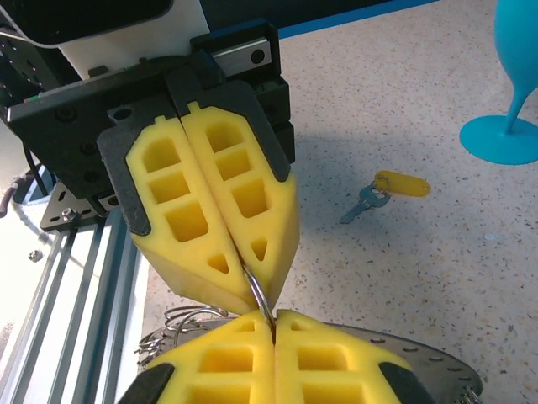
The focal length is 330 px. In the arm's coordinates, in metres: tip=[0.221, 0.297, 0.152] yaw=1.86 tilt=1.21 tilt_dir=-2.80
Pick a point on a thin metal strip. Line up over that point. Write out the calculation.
Thin metal strip: at (62, 369)
Going straight down, the gripper lands at: (275, 327)
Gap right in the picture ~ -0.183 m
Gap up in the picture ~ 0.039 m (measured in the arm's xy plane; from this camera angle, the point appears below the landing spot)
Picture right, in the arm's axes = (cos(yaw), sin(yaw)) = (cos(1.86), sin(1.86)) = (-0.285, 0.958)
Picture up, in the arm's axes = (-sin(yaw), cos(yaw)) = (-0.958, -0.285)
Move = gap right * picture right + gap up * picture up = -0.183 * (-0.285, 0.958) + 0.039 * (-0.958, -0.285) = (0.015, -0.186) m
Goal = tip + move = (0.221, 0.297) + (0.015, -0.186) = (0.236, 0.111) m
Length of the move = sqrt(0.015**2 + (-0.186)**2) = 0.187 m
Lined up before the move (within 0.02 m)? 0.187 >= 0.02, so no
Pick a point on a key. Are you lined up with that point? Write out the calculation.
Key: at (371, 199)
Going straight down, the gripper lands at: (275, 327)
Gap right in the picture ~ 0.071 m
Gap up in the picture ~ 0.168 m
Picture right, in the arm's axes = (cos(yaw), sin(yaw)) = (cos(1.86), sin(1.86)) = (-0.285, 0.958)
Picture up, in the arm's axes = (-sin(yaw), cos(yaw)) = (-0.958, -0.285)
Move = gap right * picture right + gap up * picture up = 0.071 * (-0.285, 0.958) + 0.168 * (-0.958, -0.285) = (-0.181, 0.020) m
Goal = tip + move = (0.221, 0.297) + (-0.181, 0.020) = (0.040, 0.317) m
Length of the move = sqrt((-0.181)**2 + 0.020**2) = 0.182 m
Lined up (within 0.02 m)? 0.182 >= 0.02, so no
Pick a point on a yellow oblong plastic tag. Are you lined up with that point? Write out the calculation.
Yellow oblong plastic tag: at (389, 181)
Going straight down, the gripper lands at: (275, 327)
Gap right in the picture ~ 0.091 m
Gap up in the picture ~ 0.186 m
Picture right, in the arm's axes = (cos(yaw), sin(yaw)) = (cos(1.86), sin(1.86)) = (-0.285, 0.958)
Picture up, in the arm's axes = (-sin(yaw), cos(yaw)) = (-0.958, -0.285)
Move = gap right * picture right + gap up * picture up = 0.091 * (-0.285, 0.958) + 0.186 * (-0.958, -0.285) = (-0.204, 0.034) m
Goal = tip + move = (0.221, 0.297) + (-0.204, 0.034) = (0.017, 0.331) m
Length of the move = sqrt((-0.204)**2 + 0.034**2) = 0.207 m
Lined up (within 0.02 m)? 0.207 >= 0.02, so no
